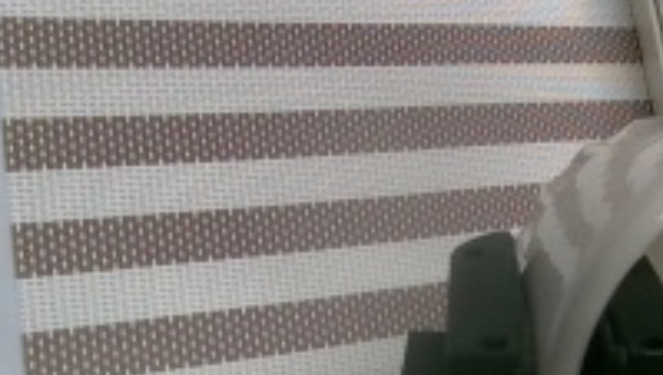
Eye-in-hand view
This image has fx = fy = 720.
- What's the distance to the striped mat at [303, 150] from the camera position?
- 0.177 m
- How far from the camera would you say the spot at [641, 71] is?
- 0.202 m
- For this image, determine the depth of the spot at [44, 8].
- 0.175 m
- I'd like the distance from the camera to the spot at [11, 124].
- 0.167 m
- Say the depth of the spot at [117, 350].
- 0.159 m
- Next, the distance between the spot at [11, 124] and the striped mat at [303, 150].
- 0.060 m
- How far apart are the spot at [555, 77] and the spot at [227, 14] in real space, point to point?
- 0.087 m
